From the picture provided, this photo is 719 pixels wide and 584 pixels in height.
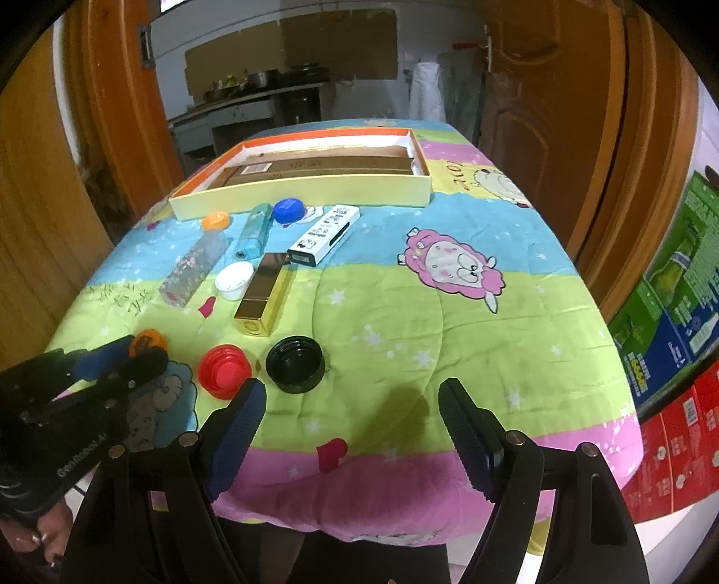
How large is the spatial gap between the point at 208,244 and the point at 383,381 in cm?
18.4

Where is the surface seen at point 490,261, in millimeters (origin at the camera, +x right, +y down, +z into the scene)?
(108, -37, 200)

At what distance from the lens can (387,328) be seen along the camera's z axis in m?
0.162

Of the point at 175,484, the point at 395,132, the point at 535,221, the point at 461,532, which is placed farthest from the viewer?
the point at 395,132

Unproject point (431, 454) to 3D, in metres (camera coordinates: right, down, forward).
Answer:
(0.036, 0.068, 0.112)

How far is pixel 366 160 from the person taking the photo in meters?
0.340

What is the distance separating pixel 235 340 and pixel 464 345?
139 mm

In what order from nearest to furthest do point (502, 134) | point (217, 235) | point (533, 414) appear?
point (533, 414) < point (217, 235) < point (502, 134)

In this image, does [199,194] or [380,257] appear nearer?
[380,257]

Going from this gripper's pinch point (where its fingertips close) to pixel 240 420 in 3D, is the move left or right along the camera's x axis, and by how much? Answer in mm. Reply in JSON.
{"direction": "left", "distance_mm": 41}

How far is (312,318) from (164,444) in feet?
0.400

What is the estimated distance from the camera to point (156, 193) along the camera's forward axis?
0.353 metres

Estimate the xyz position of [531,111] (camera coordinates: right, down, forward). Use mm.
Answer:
(521, -579, 535)

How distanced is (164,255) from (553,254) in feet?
1.260

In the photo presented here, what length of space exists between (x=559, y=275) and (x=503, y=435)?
18.4 centimetres

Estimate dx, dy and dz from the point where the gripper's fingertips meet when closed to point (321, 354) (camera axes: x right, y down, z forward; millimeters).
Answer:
(-18, -13, 9)

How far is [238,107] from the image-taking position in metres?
1.380

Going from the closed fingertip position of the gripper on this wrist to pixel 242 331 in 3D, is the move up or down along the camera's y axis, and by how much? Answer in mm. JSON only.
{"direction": "up", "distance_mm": 22}

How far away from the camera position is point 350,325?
6.48 inches

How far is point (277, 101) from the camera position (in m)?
1.416

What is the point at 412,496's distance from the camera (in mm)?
100

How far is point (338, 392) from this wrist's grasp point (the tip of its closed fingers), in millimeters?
14

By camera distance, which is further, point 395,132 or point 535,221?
point 395,132

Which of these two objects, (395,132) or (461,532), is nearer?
(461,532)

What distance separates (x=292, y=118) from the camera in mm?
1551

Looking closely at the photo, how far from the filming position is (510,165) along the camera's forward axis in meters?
0.769

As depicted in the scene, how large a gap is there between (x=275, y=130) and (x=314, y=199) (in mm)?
561
